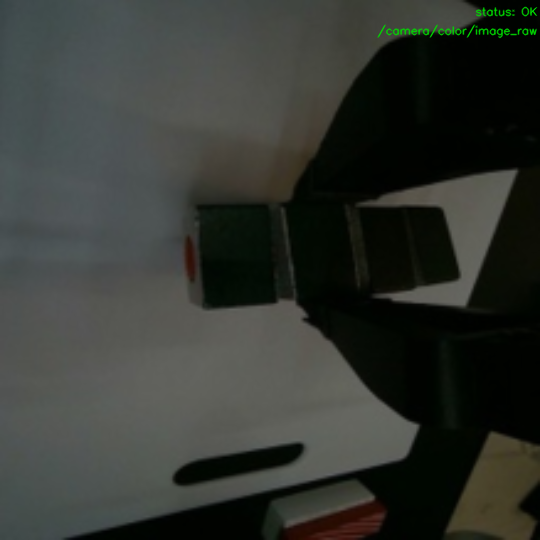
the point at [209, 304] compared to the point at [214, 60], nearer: point at [209, 304]
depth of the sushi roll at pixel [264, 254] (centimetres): 12.4
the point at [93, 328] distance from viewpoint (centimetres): 17.3
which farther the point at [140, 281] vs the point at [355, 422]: point at [355, 422]
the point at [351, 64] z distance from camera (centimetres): 17.9
